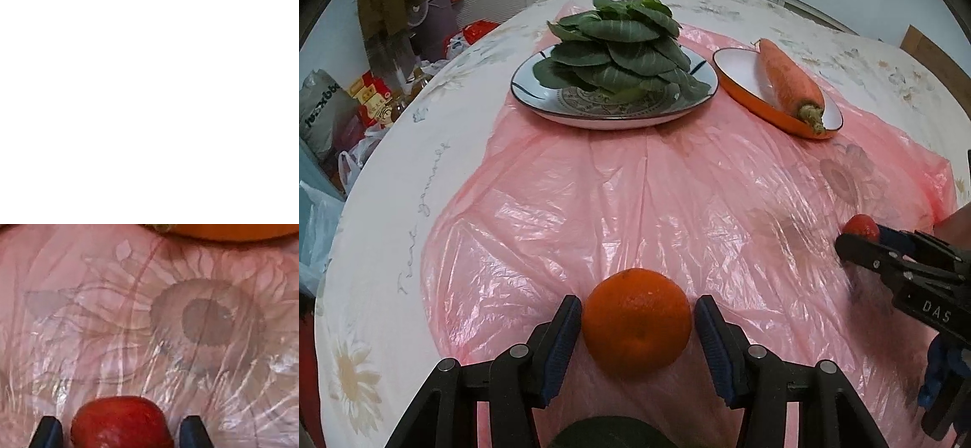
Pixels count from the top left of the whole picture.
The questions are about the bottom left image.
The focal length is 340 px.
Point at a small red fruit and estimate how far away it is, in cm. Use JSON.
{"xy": [121, 443], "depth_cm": 9.9}
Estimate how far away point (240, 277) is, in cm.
15.4
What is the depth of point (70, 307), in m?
0.160
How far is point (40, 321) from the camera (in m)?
0.158
